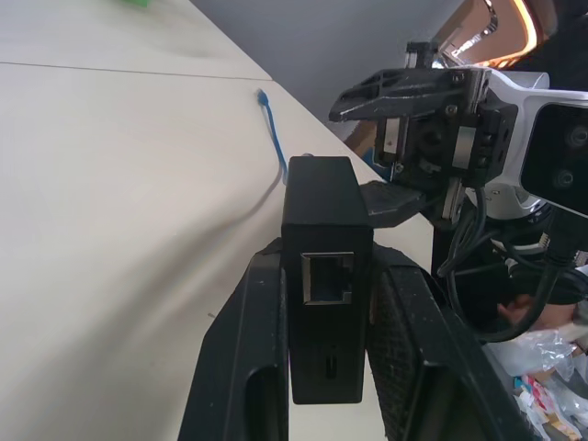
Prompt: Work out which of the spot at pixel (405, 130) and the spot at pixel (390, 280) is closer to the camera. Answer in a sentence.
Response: Of the spot at pixel (405, 130) and the spot at pixel (390, 280), the shallower in depth is the spot at pixel (390, 280).

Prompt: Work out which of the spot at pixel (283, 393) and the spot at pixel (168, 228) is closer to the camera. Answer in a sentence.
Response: Of the spot at pixel (283, 393) and the spot at pixel (168, 228), the shallower in depth is the spot at pixel (283, 393).

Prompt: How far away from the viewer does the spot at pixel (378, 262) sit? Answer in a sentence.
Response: Along the camera's viewing axis, the spot at pixel (378, 262) is 3.1 inches out.

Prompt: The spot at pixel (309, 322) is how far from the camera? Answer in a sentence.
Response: The camera depth at the spot at pixel (309, 322) is 3.3 inches.

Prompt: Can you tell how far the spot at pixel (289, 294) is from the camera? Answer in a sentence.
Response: Relative to the camera, the spot at pixel (289, 294) sits at a depth of 3.2 inches.

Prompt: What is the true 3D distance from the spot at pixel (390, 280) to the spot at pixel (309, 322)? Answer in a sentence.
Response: The distance separating the spot at pixel (390, 280) and the spot at pixel (309, 322) is roughly 0.9 inches.

